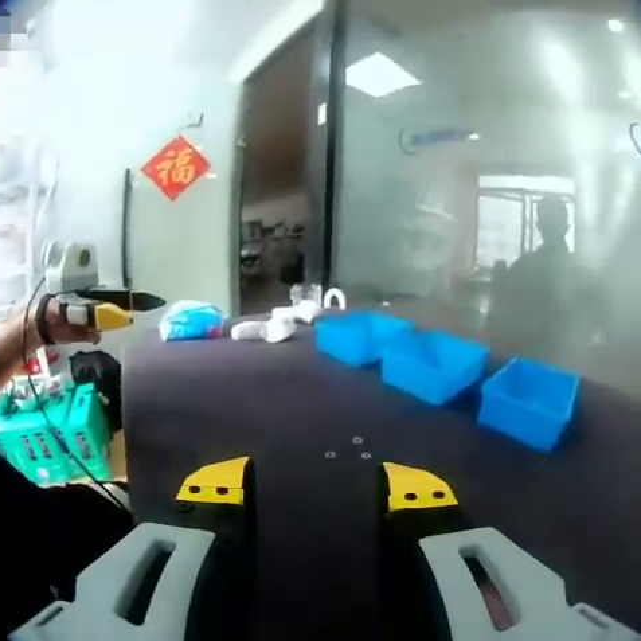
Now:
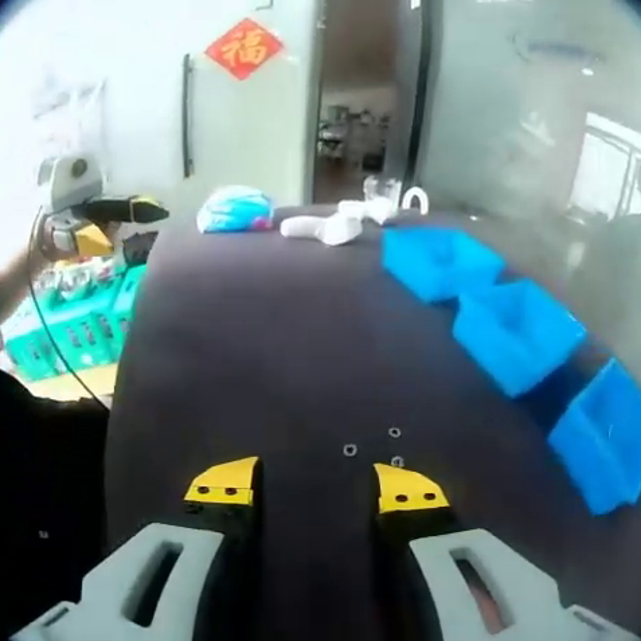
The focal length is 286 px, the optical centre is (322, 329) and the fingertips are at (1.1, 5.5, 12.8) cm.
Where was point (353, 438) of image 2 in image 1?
[331, 447]
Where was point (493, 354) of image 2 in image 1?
[417, 380]
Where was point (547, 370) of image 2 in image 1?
[464, 381]
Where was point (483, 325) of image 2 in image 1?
[403, 364]
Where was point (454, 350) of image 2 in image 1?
[387, 389]
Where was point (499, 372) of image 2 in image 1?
[424, 393]
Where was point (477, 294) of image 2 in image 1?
[395, 347]
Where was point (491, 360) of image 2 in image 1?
[416, 386]
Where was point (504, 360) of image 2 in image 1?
[426, 382]
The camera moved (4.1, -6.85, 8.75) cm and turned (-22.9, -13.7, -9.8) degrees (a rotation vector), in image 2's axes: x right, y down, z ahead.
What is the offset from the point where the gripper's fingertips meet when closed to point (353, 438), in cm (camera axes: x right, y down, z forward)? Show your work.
Match in image 1: (331, 447)
Lens distortion: small
Without the rotation = (331, 447) rotated by (22.9, 13.7, 9.8) degrees = (388, 334)
Disparity in y = 334 - 438 = -104 px
Pixels from centre = 334 - 329 = 5 px
Depth = (focal length * move down - pixels from centre * move ahead) / disparity = (286 * (-6.85) - 5 * 8.75) / (-104) = (-1959.1 - 43.75) / (-104) = -2002.85 / (-104) = 19.3 cm
Right of the camera: about 2.2 cm
Down from the camera: about 7.7 cm
From the fingertips = (right, down, depth) - fingertips = (2.2, 7.7, 19.3) - (1.1, 5.5, 12.8) = (1.1, 2.2, 6.5) cm
Is that point where the fingertips would close? no
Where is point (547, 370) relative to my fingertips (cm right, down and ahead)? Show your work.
Match in image 1: (464, 381)
Lens distortion: significant, but it mostly cancels in the depth
Without the rotation = (464, 381) rotated by (22.9, 13.7, 9.8) degrees = (558, 298)
Disparity in y = 298 - 370 = -72 px
Pixels from centre = 298 - 329 = -31 px
Depth = (focal length * move down - pixels from centre * move ahead) / disparity = (286 * (-6.85) - (-31) * 8.75) / (-72) = (-1959.1 - (-271.25)) / (-72) = -1687.85 / (-72) = 23.4 cm
Right of the camera: about 24.1 cm
Down from the camera: about 4.3 cm
From the fingertips = (right, down, depth) - fingertips = (24.1, 4.3, 23.4) - (1.1, 5.5, 12.8) = (23.0, -1.2, 10.6) cm
Is that point where the fingertips would close? no
